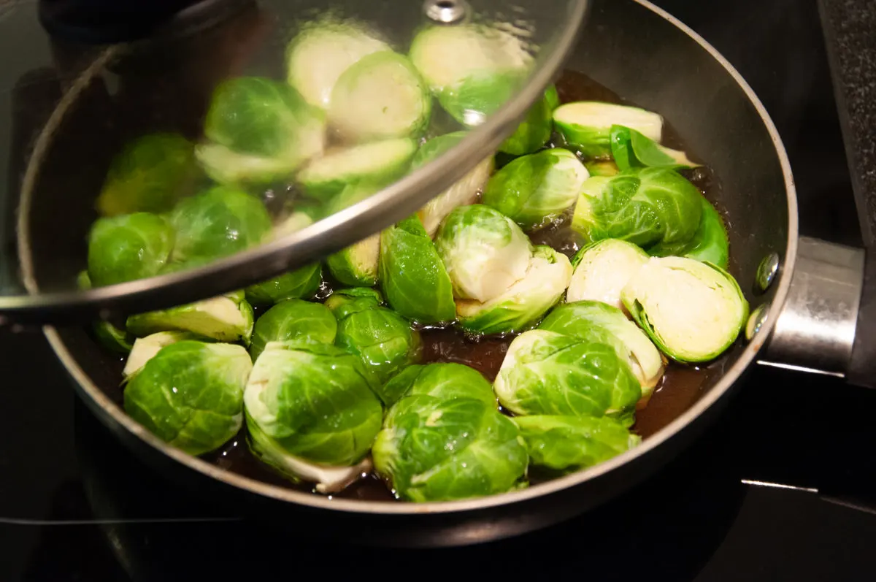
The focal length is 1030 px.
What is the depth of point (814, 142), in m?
0.350
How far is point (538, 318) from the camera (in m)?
0.304
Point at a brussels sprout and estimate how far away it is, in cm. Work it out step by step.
Position in the image: (448, 437)
Edge pixels: (393, 407), (524, 480)
Apparent size = √((524 − 393)² + (480 − 407)²) = 150 px
Actual size ≈ 3.8 cm
Depth = focal length × actual size ÷ apparent size = 1030 × 3.8 ÷ 150 = 26.1 cm
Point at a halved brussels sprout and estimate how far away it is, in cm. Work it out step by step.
Position in the image: (312, 412)
Edge pixels: (277, 342), (347, 484)
Apparent size = √((347 − 277)² + (484 − 342)²) = 158 px
Actual size ≈ 4.0 cm
Depth = focal length × actual size ÷ apparent size = 1030 × 4.0 ÷ 158 = 26.1 cm
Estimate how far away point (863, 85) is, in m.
0.354
